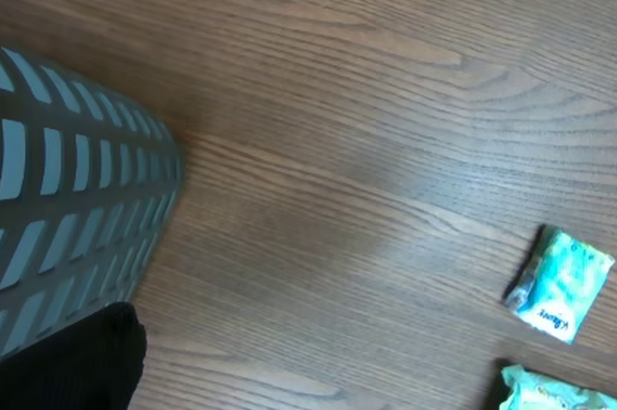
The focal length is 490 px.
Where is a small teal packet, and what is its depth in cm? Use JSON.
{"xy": [556, 291], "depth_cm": 35.4}
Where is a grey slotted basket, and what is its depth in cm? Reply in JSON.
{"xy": [84, 174], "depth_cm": 20.8}
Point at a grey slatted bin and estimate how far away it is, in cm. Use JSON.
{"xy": [43, 162], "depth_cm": 17.4}
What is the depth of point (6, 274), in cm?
17.2
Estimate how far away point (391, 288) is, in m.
0.384
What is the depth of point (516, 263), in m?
0.386
